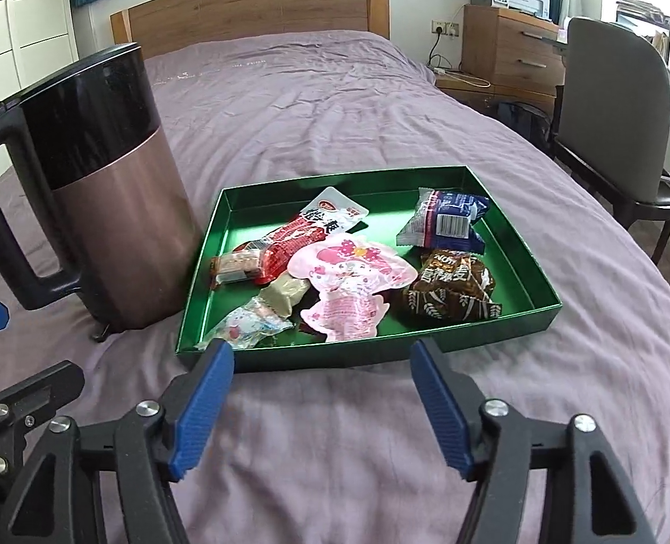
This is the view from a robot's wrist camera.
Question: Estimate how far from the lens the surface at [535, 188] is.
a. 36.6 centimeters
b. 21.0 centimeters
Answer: a

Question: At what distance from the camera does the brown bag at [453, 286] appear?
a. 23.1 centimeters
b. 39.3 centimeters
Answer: a

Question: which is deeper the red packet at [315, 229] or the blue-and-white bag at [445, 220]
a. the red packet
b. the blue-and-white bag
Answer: a

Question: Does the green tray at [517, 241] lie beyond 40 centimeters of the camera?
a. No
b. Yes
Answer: a

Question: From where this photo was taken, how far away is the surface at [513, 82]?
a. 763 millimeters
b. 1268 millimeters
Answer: b

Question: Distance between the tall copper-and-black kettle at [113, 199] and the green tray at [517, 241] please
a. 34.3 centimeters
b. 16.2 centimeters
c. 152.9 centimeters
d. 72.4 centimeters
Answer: a

